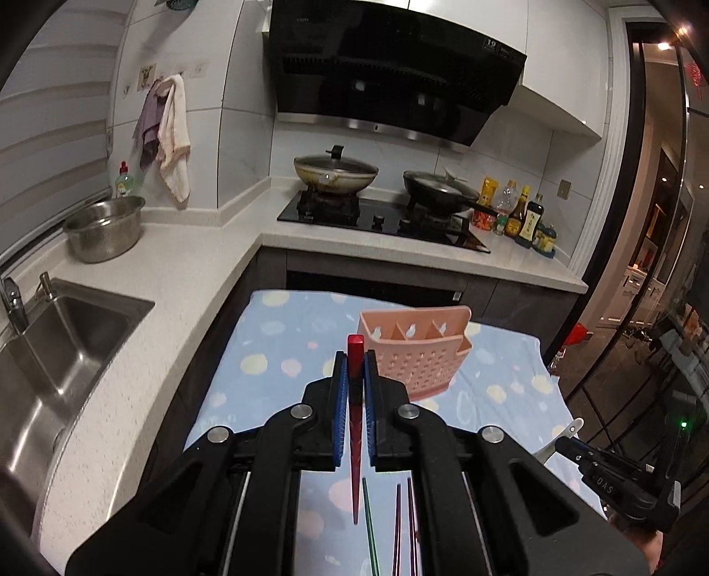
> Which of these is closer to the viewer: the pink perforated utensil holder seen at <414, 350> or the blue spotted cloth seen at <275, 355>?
the pink perforated utensil holder
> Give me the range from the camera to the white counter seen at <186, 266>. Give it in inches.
approx. 21.0 in
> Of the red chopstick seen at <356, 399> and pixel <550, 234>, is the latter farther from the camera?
yep
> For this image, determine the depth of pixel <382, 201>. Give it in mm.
approx. 1219 mm
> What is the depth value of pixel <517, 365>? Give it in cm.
approx. 52.2 cm
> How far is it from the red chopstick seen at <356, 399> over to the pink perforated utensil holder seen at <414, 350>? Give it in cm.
approx. 24.3 cm
